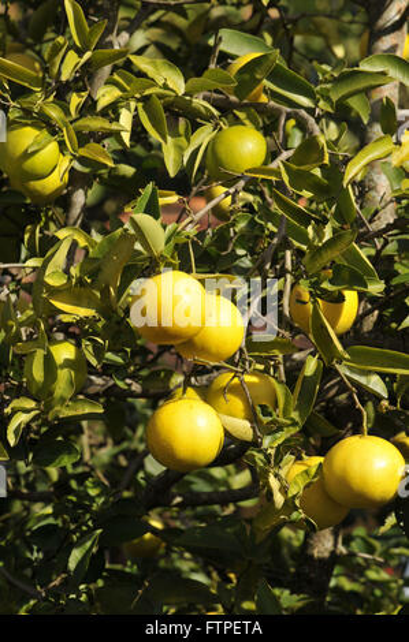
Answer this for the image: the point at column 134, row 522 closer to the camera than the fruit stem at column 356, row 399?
no
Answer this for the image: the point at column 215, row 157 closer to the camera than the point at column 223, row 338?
no
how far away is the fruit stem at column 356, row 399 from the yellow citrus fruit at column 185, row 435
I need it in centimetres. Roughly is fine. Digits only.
17
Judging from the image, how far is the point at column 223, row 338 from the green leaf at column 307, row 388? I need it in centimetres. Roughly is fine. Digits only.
12
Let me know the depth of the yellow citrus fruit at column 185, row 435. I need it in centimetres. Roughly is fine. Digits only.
120
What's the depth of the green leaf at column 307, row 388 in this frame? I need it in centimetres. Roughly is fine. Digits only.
123
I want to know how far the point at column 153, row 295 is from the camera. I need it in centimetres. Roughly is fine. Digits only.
112
